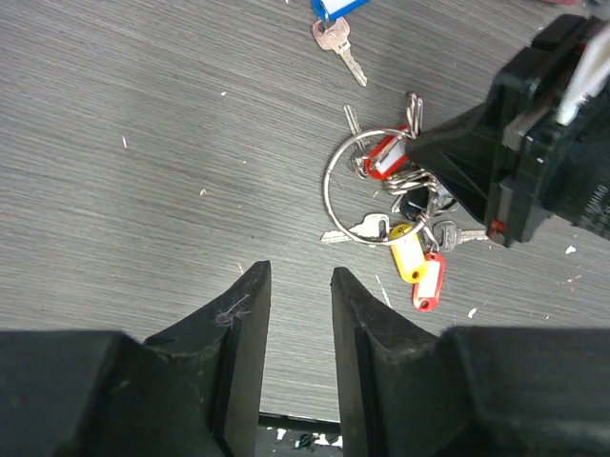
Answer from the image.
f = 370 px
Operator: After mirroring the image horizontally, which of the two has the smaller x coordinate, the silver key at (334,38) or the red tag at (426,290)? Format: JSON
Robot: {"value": "the red tag"}
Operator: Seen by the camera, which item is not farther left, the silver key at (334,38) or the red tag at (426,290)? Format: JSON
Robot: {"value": "the red tag"}
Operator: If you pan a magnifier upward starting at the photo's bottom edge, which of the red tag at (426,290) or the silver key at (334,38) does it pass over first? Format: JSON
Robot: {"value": "the red tag"}
